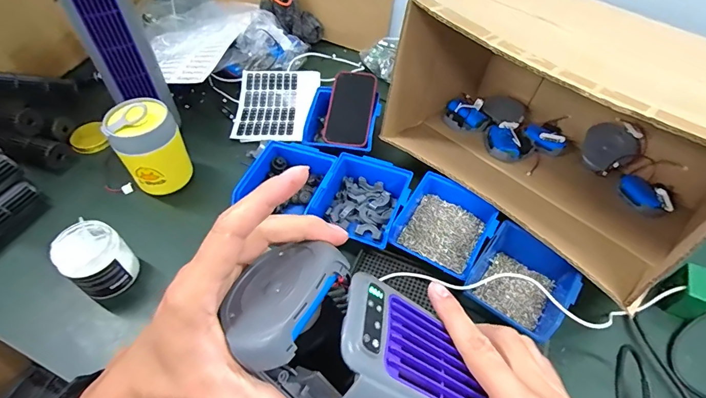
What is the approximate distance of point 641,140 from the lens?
62.1cm

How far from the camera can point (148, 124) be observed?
566mm

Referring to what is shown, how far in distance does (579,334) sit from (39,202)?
2.642ft

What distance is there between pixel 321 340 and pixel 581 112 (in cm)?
65.3

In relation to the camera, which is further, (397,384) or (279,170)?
(279,170)

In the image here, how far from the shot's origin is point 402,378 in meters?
0.22

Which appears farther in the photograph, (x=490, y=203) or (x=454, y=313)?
(x=490, y=203)

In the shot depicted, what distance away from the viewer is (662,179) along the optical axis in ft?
2.01

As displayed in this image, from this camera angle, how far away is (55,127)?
69.9 centimetres

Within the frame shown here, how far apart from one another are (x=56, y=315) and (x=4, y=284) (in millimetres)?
89

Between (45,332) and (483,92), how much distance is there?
2.701 feet

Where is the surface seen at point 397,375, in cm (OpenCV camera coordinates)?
(2.4, 9.6, 21.6)

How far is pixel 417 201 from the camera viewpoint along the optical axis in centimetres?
58.9

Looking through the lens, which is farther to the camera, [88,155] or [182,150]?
[88,155]

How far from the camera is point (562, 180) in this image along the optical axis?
62.7cm

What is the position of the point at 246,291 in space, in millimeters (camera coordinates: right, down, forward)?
(-66, 57, 245)

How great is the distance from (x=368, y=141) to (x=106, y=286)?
42.8cm

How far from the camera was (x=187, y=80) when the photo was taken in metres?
0.72

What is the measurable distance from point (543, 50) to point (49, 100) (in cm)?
81.5

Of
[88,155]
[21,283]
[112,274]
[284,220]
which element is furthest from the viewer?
[88,155]

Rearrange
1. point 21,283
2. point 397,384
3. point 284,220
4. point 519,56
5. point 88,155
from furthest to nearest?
point 88,155, point 21,283, point 519,56, point 284,220, point 397,384

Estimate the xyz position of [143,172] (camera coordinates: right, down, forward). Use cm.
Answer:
(-31.6, -4.1, 59.8)

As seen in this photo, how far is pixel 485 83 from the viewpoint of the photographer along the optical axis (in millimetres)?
785
